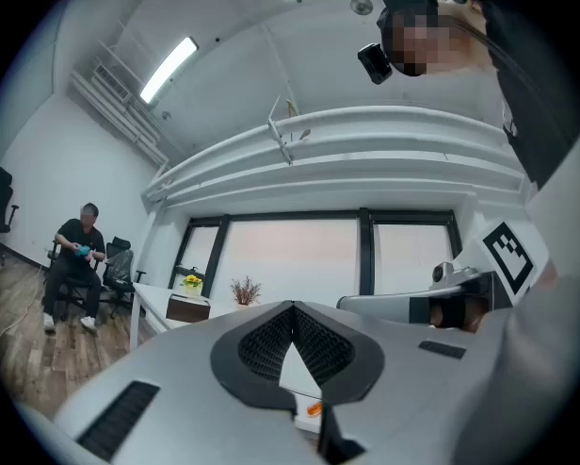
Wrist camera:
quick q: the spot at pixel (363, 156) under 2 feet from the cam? No.
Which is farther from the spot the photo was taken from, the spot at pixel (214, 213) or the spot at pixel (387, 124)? The spot at pixel (214, 213).
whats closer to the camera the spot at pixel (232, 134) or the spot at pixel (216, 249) The spot at pixel (216, 249).
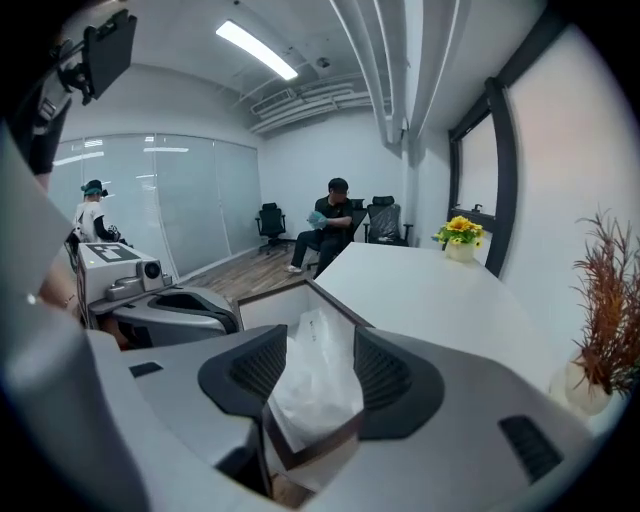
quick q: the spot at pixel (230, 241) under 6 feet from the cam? No.
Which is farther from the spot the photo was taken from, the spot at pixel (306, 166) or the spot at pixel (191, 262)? The spot at pixel (306, 166).
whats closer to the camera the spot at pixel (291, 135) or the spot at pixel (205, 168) The spot at pixel (205, 168).
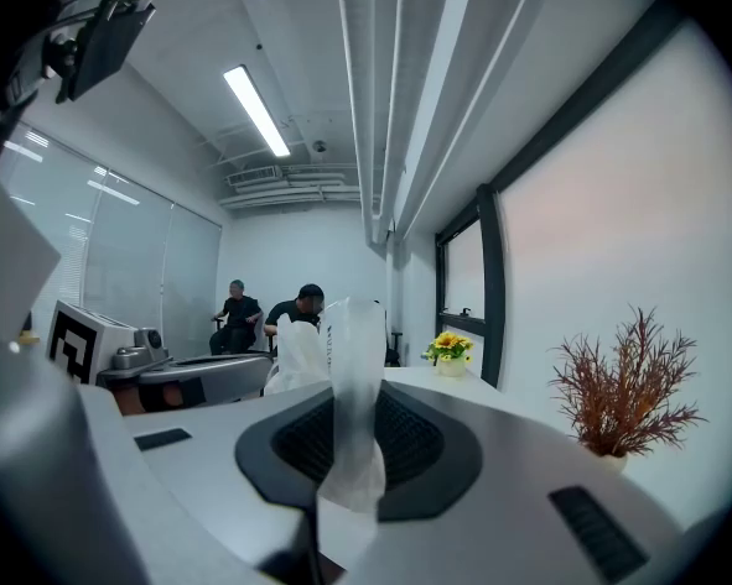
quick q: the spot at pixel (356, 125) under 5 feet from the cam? Yes.
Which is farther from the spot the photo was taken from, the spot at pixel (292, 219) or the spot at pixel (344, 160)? The spot at pixel (292, 219).
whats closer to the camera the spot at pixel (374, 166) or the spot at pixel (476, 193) The spot at pixel (476, 193).
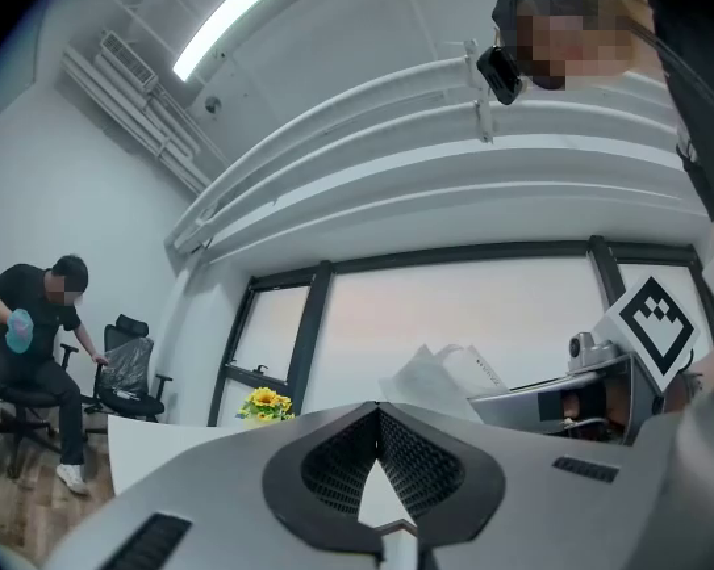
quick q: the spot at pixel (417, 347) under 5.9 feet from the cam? Yes.
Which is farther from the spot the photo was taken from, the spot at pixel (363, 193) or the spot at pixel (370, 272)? The spot at pixel (370, 272).
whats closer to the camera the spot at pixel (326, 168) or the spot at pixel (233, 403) The spot at pixel (326, 168).
